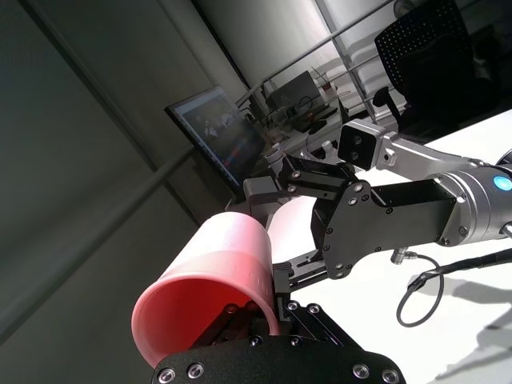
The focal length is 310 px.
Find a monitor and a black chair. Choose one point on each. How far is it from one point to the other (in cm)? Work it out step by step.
Monitor: at (215, 135), depth ≈ 114.0 cm
Black chair: at (433, 48), depth ≈ 172.7 cm
Gap across the image ≈ 128.3 cm
Depth gap = 172.7 − 114.0 = 58.7 cm
Straight-line distance = √(gap across the image² + depth gap²) = √(128.3² + 58.7²) = 141.1 cm
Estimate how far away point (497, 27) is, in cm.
228.9
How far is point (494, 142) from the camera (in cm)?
54.3
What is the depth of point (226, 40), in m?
2.99
